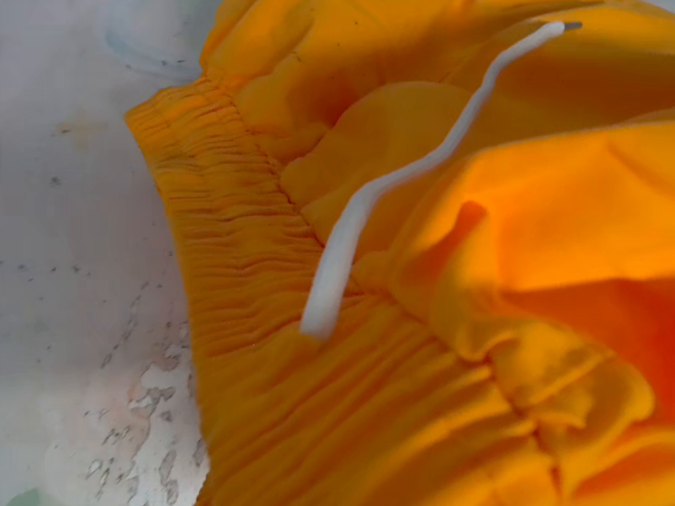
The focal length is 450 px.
Tell me if the waistband at (251, 241) is beyond 400 millimeters from the camera. no
Tell me if the spot at pixel (273, 224) is beyond 80 millimeters from the camera. yes
Tell me if the spot at pixel (435, 35) is beyond 330 millimeters from the camera. no
Tell me if the spot at pixel (273, 123) is beyond 100 millimeters from the camera. yes
